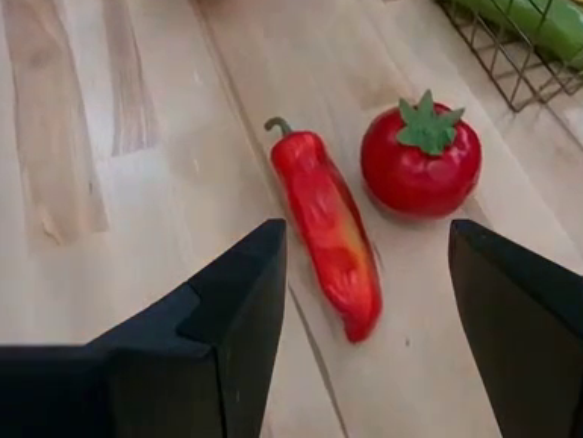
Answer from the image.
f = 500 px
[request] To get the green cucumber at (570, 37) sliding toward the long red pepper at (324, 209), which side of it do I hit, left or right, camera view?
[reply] Right
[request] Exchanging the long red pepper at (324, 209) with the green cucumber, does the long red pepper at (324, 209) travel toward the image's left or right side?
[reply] Right
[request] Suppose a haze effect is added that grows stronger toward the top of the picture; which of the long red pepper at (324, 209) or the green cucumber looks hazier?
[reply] The green cucumber
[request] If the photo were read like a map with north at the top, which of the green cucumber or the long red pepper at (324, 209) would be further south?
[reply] The long red pepper
